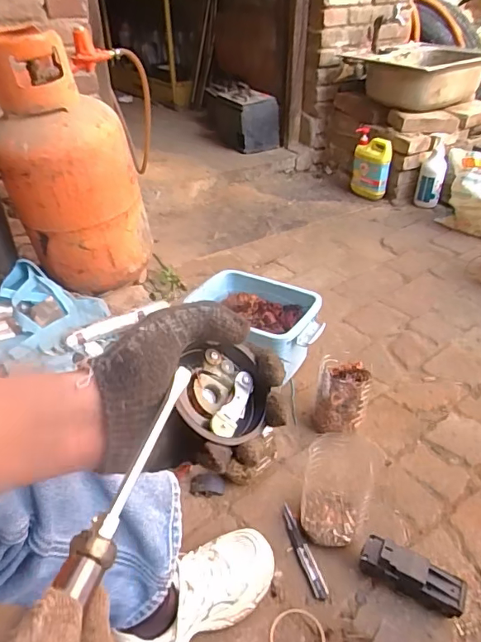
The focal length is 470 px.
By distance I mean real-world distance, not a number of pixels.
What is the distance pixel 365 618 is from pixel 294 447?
0.293m

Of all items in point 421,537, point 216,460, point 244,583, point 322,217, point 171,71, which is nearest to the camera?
point 216,460

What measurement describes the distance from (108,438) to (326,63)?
1.864 meters

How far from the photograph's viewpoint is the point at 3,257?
4.401 feet

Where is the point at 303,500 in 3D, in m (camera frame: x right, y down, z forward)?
(0.097, 0.275, 0.724)

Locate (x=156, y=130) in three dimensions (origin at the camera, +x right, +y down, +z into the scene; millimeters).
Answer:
(-394, -896, 2213)

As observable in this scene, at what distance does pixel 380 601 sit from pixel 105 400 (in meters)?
0.594

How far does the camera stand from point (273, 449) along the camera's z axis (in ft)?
2.651

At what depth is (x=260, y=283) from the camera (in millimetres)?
1066

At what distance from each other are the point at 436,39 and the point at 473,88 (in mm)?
387

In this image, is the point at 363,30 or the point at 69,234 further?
the point at 363,30

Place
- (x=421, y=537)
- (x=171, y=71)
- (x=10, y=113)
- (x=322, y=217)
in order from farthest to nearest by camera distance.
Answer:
1. (x=171, y=71)
2. (x=322, y=217)
3. (x=10, y=113)
4. (x=421, y=537)

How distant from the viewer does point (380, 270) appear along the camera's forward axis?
1.379m

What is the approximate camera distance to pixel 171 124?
2.281m

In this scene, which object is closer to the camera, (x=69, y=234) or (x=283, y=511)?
(x=283, y=511)

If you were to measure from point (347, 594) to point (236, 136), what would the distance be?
5.750 ft

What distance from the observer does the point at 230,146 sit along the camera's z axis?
2.028 meters

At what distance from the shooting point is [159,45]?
255.3cm

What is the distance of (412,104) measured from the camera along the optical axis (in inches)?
62.35

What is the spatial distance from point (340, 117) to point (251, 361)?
1813 millimetres

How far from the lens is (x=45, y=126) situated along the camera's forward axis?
3.307 feet

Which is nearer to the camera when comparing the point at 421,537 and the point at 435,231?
the point at 421,537

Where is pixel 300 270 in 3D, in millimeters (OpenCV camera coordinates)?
(180, -153, 1415)
